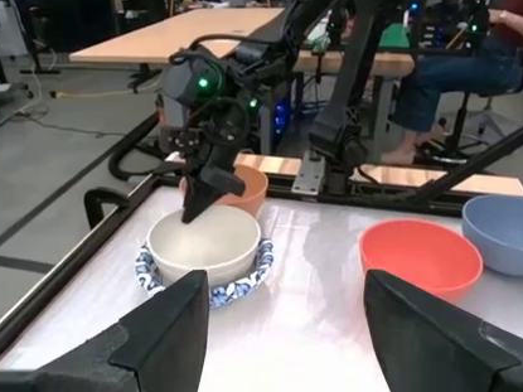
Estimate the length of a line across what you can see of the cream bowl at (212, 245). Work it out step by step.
Actual size: about 16.4 cm
Edges: (149, 246), (256, 246)
Size in pixels = 256 - 149 = 107 px
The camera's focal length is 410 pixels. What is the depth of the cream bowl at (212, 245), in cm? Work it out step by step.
Distance = focal length * actual size / size in pixels = 410 * 16.4 / 107 = 62.8 cm
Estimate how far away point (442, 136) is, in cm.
304.0
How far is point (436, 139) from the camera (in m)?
3.023
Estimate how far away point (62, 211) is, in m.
2.681
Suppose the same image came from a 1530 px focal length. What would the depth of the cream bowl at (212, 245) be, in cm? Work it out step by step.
Distance = focal length * actual size / size in pixels = 1530 * 16.4 / 107 = 234.5 cm
